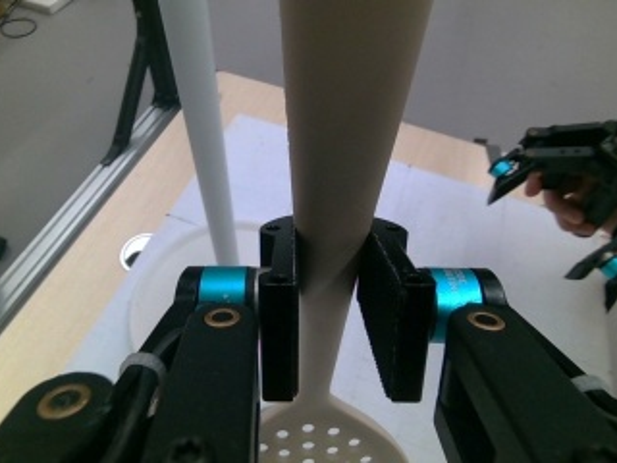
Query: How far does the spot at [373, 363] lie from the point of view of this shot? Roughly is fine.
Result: It's roughly 41 cm from the lens.
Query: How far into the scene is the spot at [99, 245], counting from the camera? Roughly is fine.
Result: Approximately 47 cm.
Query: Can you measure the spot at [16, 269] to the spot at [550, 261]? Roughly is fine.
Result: Looks like 123 cm.
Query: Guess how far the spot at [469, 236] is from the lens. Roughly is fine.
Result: Approximately 51 cm.
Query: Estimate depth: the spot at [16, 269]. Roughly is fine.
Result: Roughly 109 cm from the viewpoint.
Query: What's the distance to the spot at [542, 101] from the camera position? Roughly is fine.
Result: 174 cm or so.
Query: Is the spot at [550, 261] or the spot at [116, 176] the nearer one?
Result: Pretty sure it's the spot at [550, 261].
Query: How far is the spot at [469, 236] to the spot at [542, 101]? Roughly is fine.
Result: It's about 154 cm.
